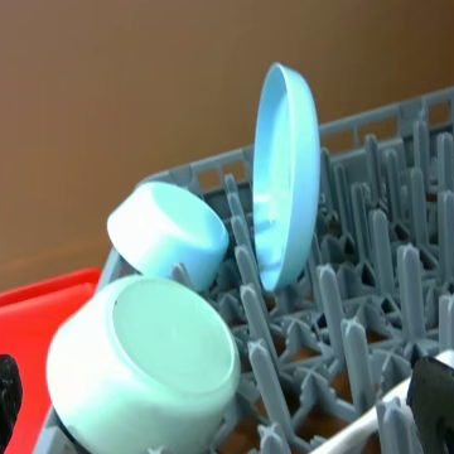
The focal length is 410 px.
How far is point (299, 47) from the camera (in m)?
0.54
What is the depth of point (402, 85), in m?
0.57
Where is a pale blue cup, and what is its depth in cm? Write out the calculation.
Position in the image: (169, 233)
Endpoints: (113, 211), (224, 254)
Size in pixels = √((224 − 113)² + (254 − 211)²) = 119 px
Actual size ≈ 10.9 cm
Distance from the camera = focal length × actual size ÷ size in pixels = 410 × 10.9 ÷ 119 = 37.6 cm
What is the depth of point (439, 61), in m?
0.55
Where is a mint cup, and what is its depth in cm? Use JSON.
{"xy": [143, 366], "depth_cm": 21.2}
